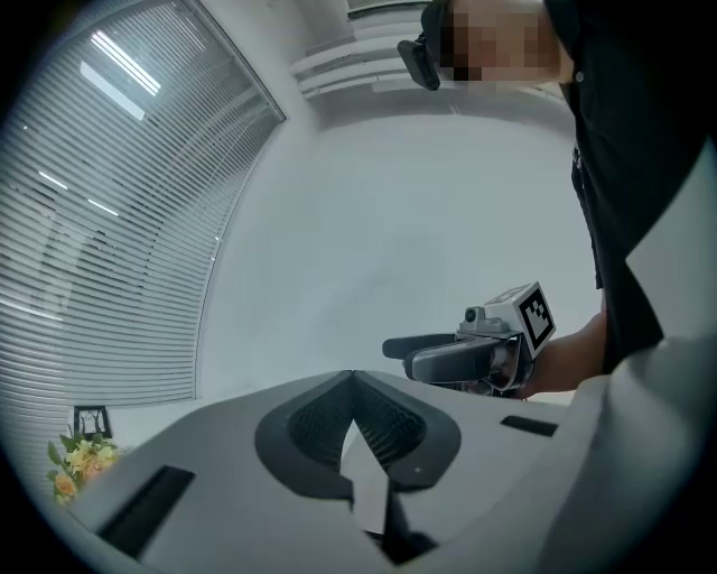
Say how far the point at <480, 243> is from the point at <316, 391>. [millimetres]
800 millimeters
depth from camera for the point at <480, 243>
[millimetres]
616 millimeters
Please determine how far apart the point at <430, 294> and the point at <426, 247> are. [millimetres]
204 millimeters
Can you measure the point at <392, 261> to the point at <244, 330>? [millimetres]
805 millimeters
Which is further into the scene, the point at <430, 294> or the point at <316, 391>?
the point at <430, 294>
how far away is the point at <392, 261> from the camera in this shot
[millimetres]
708 millimeters
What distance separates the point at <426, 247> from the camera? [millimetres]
681 millimeters
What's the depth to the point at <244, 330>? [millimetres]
764 millimeters
